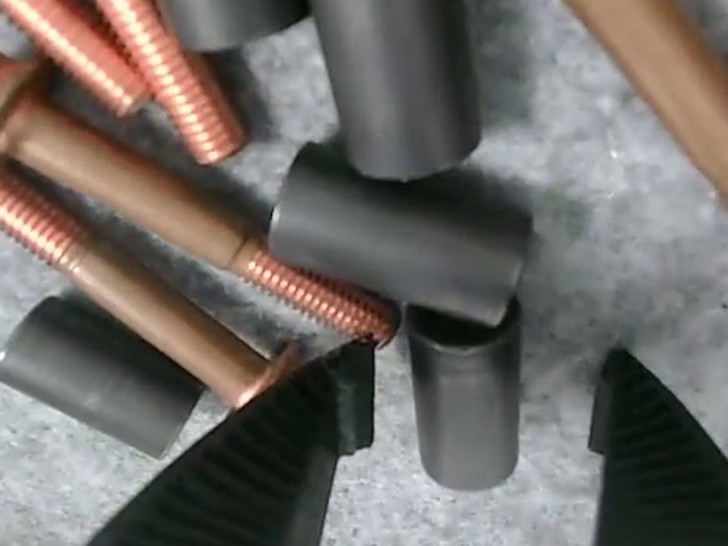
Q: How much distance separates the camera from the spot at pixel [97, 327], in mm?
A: 137 millimeters
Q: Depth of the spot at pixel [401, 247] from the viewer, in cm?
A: 9.5 centimeters
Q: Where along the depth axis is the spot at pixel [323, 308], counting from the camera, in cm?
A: 12.0 centimeters
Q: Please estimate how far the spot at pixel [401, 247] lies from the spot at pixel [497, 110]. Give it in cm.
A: 2.3 centimeters
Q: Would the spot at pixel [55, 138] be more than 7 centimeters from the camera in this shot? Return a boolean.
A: true
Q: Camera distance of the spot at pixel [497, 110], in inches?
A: 3.7 inches
